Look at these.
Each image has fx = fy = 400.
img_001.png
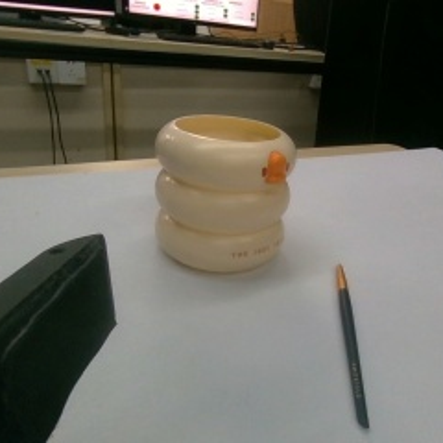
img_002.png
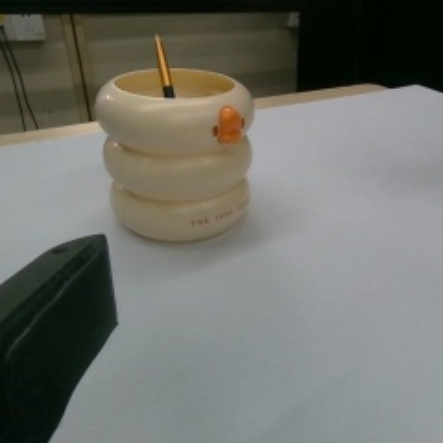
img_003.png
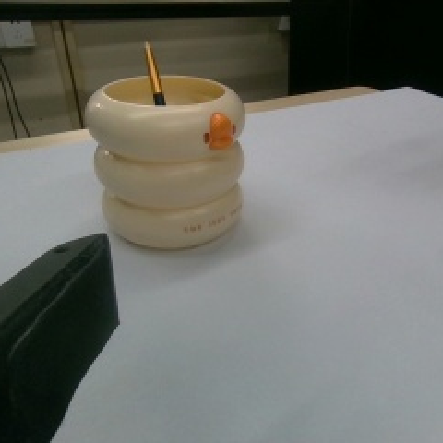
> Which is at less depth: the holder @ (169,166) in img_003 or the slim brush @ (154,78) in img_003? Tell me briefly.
The closer one is the holder.
